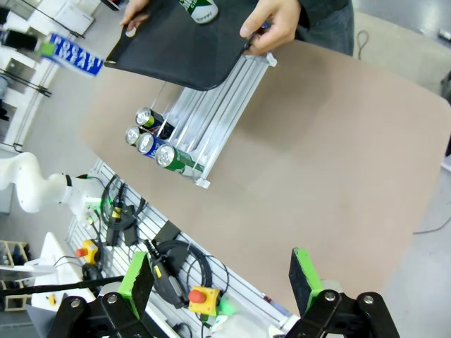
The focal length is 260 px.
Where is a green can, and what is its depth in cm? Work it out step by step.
Pixel: (171, 158)
Edge pixels: (175, 171), (184, 152)
Size in pixels = √((184 - 175)² + (171 - 152)²) = 21 px
Real size ≈ 4.6 cm
Distance from the camera = focal length · real size / size in pixels = 260 · 4.6 / 21 = 57.0 cm
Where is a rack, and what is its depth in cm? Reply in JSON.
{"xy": [204, 117], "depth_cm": 67.4}
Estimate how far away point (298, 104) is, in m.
0.575
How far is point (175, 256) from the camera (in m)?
0.791
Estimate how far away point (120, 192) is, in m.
0.952
